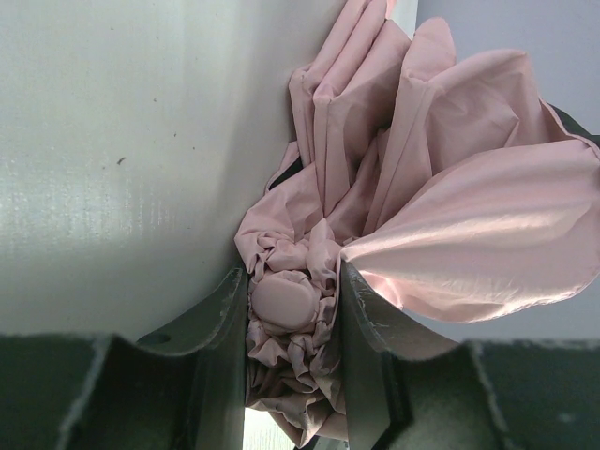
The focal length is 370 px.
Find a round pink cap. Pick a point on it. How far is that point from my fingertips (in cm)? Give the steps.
Where the fingertips would meet: pixel (297, 265), depth ≈ 14.9 cm
Round pink cap: pixel (285, 301), depth ≈ 12.4 cm
Ahead = object depth − fingertip depth = 12.4 − 14.9 = -2.5 cm
Right of the fingertips ≈ -0.4 cm
Down from the fingertips ≈ 0.9 cm
Distance = √(ahead² + right² + down²) = √((-2.5)² + (-0.4)² + 0.9²) = 2.7 cm
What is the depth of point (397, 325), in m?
0.08
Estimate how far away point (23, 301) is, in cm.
7.4
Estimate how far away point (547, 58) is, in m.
0.66
